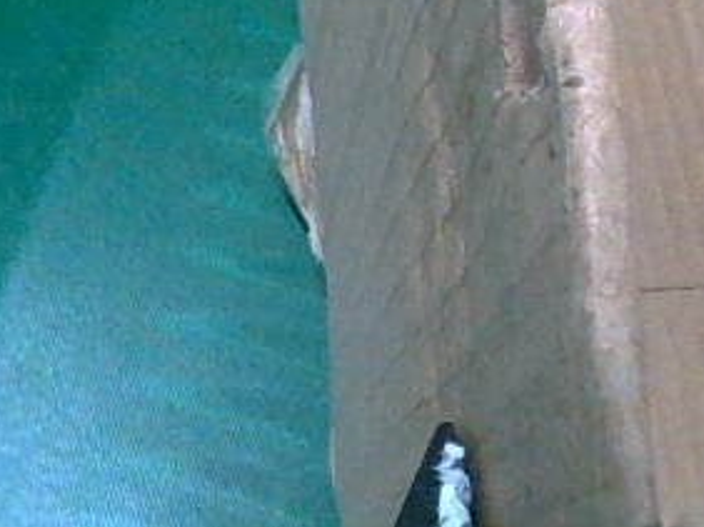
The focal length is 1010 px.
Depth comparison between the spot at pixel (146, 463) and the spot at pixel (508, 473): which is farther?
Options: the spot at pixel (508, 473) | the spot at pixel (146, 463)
the spot at pixel (146, 463)
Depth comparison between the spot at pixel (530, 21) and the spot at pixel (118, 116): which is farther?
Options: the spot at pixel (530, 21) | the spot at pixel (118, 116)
the spot at pixel (118, 116)
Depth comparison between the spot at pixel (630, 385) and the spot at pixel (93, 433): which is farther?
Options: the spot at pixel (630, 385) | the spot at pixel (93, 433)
the spot at pixel (93, 433)
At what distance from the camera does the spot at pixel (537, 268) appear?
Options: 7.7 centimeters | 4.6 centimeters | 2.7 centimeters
7.7 centimeters
